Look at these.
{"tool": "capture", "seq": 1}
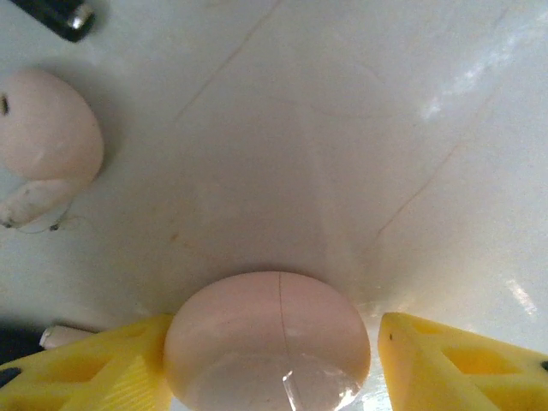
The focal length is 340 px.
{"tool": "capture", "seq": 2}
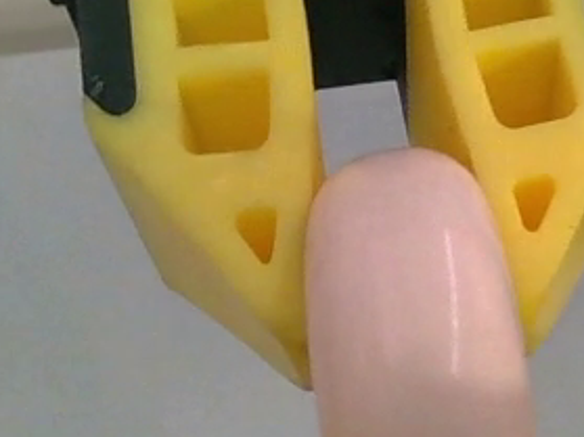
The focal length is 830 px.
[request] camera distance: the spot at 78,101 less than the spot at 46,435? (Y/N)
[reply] N
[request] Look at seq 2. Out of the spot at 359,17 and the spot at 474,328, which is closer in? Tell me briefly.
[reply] Should be the spot at 474,328.
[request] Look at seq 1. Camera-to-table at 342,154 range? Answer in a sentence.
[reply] It's about 63 mm away.
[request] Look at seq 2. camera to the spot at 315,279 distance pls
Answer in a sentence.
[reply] I'd estimate 82 mm.
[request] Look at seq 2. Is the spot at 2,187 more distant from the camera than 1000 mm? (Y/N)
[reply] N
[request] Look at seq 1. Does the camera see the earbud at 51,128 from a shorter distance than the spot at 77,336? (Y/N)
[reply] Y
